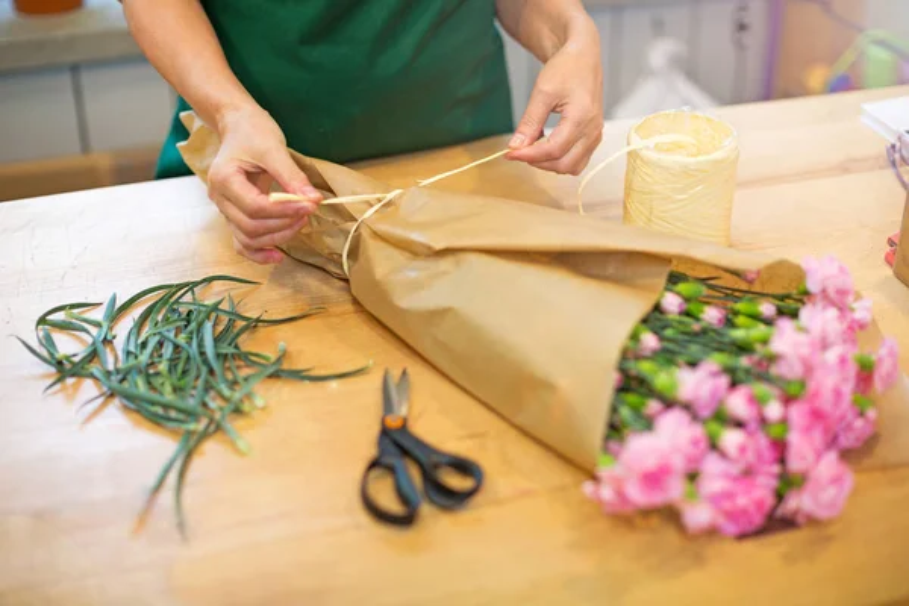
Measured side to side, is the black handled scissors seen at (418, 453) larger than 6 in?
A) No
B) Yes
A
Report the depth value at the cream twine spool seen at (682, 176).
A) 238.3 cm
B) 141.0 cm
B
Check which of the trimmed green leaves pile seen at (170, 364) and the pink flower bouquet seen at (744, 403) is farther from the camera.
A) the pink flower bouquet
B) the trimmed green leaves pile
B
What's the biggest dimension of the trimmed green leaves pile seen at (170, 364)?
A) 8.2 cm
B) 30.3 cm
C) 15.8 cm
B
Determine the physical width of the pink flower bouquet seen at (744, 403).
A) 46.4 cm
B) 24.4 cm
B
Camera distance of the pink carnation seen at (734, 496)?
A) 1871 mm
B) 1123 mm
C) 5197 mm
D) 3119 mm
B
